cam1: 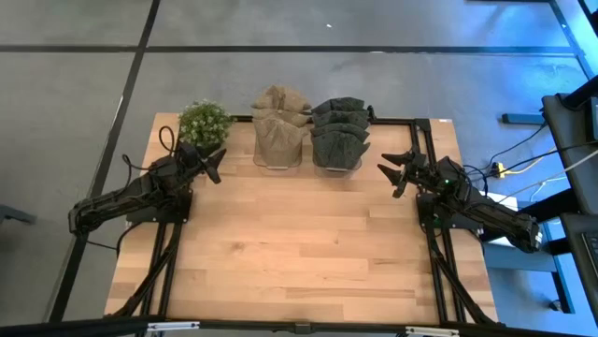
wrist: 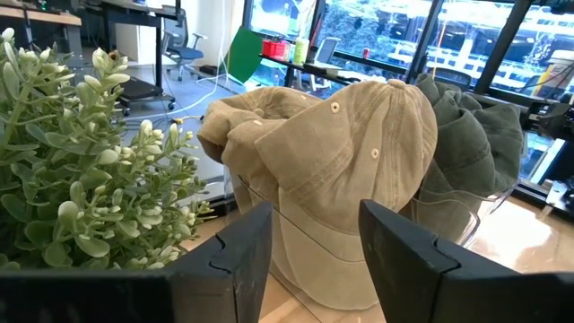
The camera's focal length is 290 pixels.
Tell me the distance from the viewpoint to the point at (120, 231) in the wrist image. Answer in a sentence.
Along the camera's viewing axis, the point at (120, 231) in the wrist image is 0.10 m out.
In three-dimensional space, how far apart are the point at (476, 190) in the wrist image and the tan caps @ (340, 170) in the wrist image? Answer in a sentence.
The Euclidean distance from the point at (476, 190) in the wrist image to the tan caps @ (340, 170) in the wrist image measures 0.22 m.
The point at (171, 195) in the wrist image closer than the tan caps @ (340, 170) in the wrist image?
yes
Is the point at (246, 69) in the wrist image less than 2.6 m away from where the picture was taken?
no
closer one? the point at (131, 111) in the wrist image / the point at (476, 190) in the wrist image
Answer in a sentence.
Between the point at (476, 190) in the wrist image and the point at (131, 111) in the wrist image, the nearer to the camera turns out to be the point at (476, 190) in the wrist image.
